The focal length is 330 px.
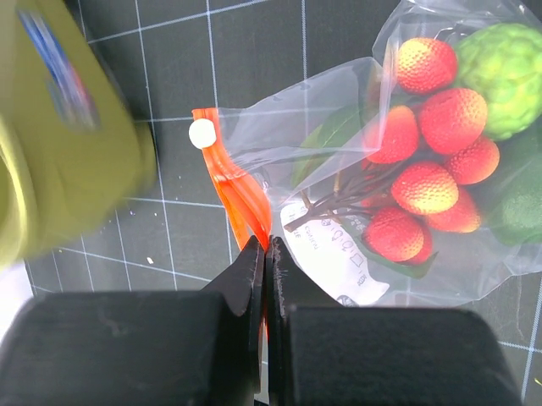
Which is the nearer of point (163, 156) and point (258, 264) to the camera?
point (258, 264)

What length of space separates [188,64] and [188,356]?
1.299 feet

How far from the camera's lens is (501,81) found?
24.5cm

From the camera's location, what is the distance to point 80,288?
0.608m

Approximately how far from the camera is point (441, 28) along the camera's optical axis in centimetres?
26.3

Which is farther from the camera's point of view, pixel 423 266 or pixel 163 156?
pixel 163 156

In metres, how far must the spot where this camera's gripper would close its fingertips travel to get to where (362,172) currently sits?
0.189

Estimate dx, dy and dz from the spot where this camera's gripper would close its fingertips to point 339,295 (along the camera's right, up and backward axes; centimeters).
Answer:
(7.5, -8.3, -21.0)

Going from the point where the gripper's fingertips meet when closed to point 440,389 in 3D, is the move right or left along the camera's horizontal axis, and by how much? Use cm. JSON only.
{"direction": "right", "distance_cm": 1.8}

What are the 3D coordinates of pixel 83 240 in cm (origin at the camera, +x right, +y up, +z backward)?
(-32.5, -6.5, -56.6)

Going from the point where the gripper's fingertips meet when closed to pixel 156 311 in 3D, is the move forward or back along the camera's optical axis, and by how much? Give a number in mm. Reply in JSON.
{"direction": "back", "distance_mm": 116}

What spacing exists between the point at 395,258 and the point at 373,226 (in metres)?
0.037

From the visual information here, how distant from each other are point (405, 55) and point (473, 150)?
0.316 feet

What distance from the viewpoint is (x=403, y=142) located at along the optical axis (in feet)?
0.935

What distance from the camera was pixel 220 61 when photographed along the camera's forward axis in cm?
35.6

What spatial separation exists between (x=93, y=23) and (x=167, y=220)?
0.274 meters

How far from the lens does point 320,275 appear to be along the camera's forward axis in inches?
14.23

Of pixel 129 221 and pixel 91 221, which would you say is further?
pixel 129 221

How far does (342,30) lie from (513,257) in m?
0.246

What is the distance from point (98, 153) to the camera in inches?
14.34

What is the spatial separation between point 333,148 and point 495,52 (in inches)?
5.76

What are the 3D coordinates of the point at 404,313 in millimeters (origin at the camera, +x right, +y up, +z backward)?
(13, -11, -33)

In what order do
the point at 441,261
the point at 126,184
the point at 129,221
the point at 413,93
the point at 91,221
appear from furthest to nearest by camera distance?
1. the point at 129,221
2. the point at 126,184
3. the point at 91,221
4. the point at 441,261
5. the point at 413,93

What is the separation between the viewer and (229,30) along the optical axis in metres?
0.343

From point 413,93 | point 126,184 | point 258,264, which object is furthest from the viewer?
point 126,184

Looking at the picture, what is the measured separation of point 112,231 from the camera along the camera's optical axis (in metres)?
0.520

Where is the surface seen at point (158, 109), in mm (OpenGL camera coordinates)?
(-142, 117, -413)
